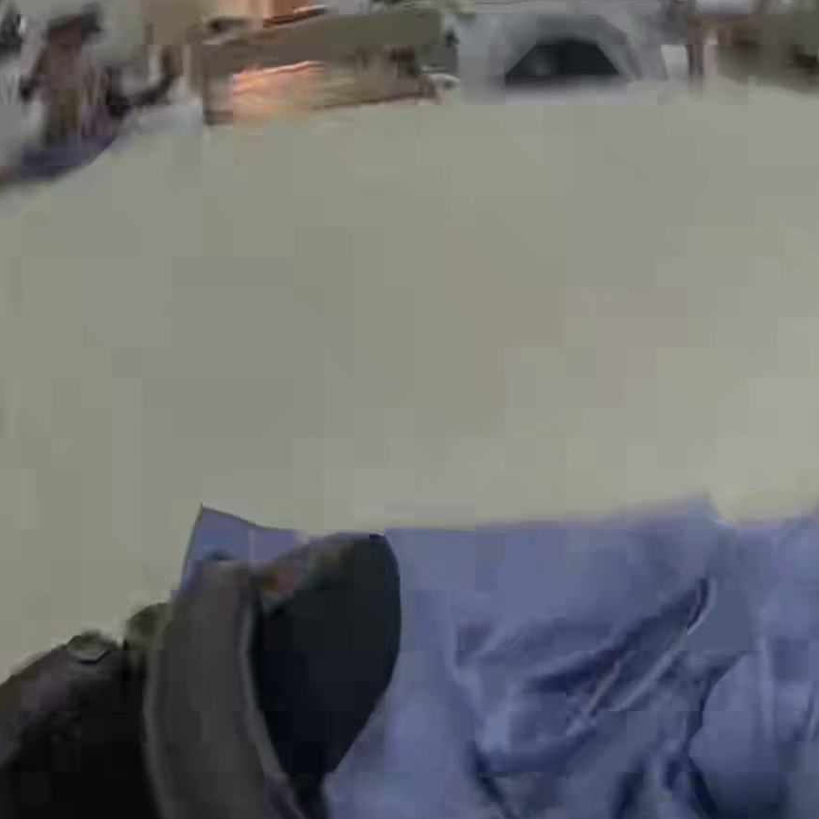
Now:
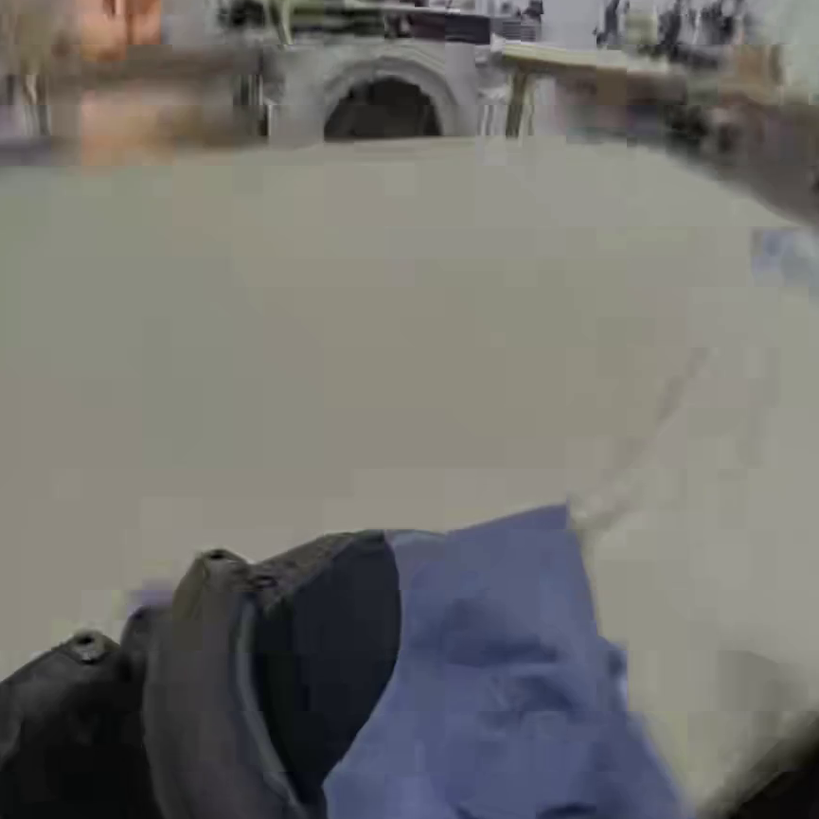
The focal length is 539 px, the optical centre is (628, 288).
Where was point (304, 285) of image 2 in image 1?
[534, 201]
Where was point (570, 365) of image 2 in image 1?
out of view
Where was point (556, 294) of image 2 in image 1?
[800, 215]
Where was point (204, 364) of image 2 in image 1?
[434, 273]
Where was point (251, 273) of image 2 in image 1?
[472, 191]
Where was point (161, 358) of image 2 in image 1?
[380, 267]
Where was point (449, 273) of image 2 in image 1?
[686, 193]
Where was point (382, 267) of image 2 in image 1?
[614, 186]
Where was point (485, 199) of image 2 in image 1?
[698, 132]
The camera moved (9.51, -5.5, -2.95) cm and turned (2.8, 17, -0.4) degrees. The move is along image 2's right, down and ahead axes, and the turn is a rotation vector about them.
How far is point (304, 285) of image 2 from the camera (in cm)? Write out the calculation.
In image 1: (534, 201)
Lens distortion: too large to triangulate
Depth by eye ≈ 46.9 cm
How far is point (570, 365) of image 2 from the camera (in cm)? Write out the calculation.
In image 1: out of view, so can't triangulate
Depth by eye ≈ 49.2 cm
